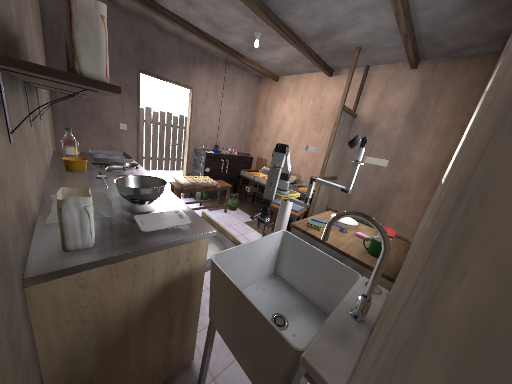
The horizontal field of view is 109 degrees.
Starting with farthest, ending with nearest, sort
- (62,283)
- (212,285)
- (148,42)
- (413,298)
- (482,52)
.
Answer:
(148,42), (482,52), (212,285), (62,283), (413,298)

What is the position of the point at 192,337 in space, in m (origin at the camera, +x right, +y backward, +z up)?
(-0.372, -1.077, -0.852)

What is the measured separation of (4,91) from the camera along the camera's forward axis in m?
0.52

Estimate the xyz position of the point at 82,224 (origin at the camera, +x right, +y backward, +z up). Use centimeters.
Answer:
(-58.0, -61.5, -10.9)

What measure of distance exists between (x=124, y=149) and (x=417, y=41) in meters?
3.78

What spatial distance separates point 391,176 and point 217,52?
3.25m

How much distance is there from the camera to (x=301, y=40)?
7.191ft

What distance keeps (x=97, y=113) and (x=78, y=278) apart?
8.843 ft

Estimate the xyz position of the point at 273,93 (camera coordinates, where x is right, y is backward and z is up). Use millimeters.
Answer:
(352, -3701, 1982)

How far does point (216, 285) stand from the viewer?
78.9 centimetres

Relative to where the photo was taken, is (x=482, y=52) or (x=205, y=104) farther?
(x=205, y=104)

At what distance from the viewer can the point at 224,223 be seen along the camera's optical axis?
2963mm

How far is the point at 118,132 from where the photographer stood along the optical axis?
2617 mm

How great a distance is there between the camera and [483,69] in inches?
72.26

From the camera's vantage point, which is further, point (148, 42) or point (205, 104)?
point (205, 104)

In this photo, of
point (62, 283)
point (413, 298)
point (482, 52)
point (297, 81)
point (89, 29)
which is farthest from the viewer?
point (297, 81)

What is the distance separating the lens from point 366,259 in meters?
0.96

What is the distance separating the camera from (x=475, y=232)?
65 mm

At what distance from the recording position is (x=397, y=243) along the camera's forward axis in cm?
123.5

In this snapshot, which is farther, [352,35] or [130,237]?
[352,35]

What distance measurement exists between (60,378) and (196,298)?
51.2cm

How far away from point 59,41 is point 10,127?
2524mm

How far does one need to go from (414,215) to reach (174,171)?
5.55 meters
